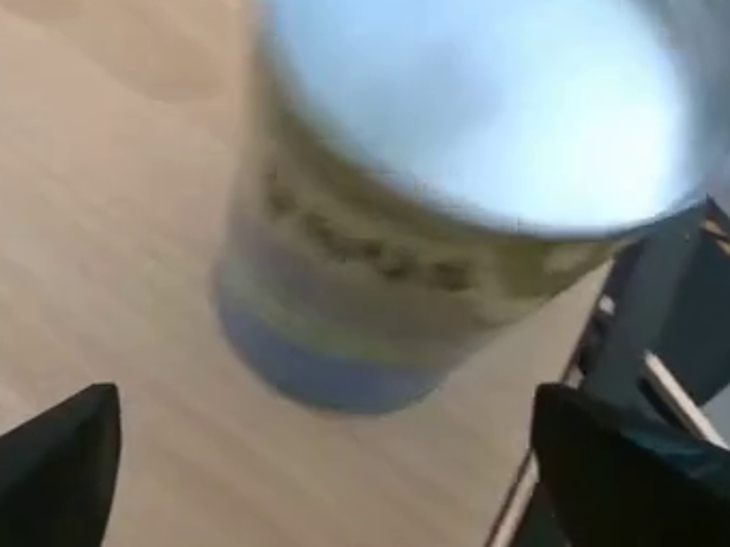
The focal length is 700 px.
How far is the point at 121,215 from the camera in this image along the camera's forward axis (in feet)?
0.573

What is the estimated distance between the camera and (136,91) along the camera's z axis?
191mm

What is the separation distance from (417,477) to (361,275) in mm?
76

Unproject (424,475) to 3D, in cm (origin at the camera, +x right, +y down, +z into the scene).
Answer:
(1.4, 4.9, 17.0)

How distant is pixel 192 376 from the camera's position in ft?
0.537

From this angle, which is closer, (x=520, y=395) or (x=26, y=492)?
(x=26, y=492)

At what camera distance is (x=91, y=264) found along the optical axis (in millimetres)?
168

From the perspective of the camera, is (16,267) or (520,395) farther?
(520,395)

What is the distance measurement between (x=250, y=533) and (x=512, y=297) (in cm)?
8.2

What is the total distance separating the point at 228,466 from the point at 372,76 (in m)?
0.099

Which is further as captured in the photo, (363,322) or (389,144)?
(363,322)

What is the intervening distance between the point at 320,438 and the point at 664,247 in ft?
0.306

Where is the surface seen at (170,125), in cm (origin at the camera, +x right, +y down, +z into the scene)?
(-5.5, -4.1, 18.9)

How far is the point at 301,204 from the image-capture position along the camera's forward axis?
0.108m

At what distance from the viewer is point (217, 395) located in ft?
0.537

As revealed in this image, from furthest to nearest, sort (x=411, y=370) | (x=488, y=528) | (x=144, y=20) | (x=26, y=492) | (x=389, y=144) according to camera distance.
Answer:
(x=144, y=20), (x=488, y=528), (x=411, y=370), (x=389, y=144), (x=26, y=492)

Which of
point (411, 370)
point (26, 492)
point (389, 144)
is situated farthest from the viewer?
point (411, 370)

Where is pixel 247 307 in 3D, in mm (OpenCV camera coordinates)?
(-26, 8, 149)

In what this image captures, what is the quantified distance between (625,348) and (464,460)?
0.152 feet

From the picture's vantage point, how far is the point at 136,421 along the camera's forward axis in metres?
0.156

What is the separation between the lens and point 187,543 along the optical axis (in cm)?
14.9

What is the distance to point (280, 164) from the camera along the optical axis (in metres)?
0.107
